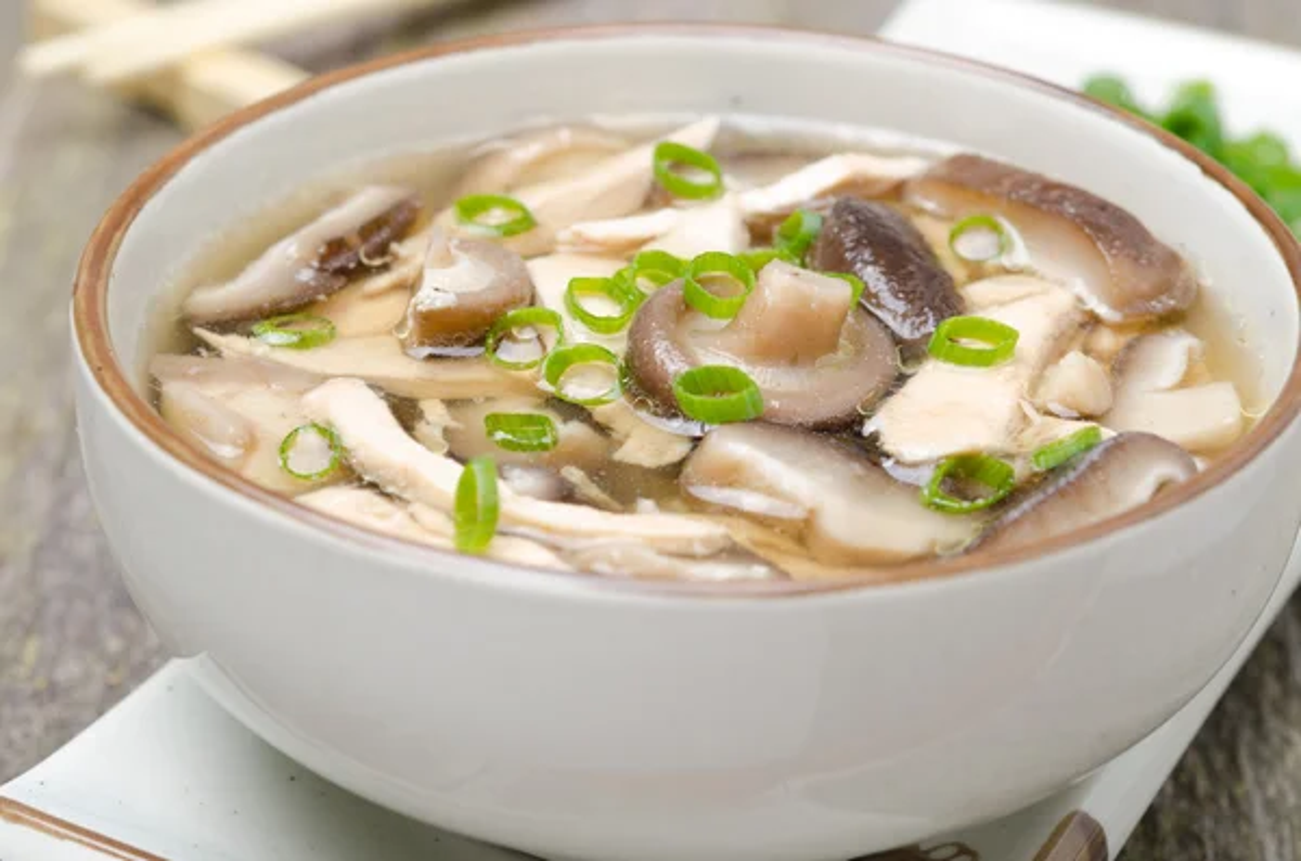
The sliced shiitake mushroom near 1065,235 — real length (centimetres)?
Around 3.6 centimeters.
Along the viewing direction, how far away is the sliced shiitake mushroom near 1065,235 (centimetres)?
Around 31.9 centimeters.
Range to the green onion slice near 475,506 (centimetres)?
Around 26.0 centimeters.
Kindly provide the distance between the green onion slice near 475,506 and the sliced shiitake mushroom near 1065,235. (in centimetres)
Around 9.8 centimeters.
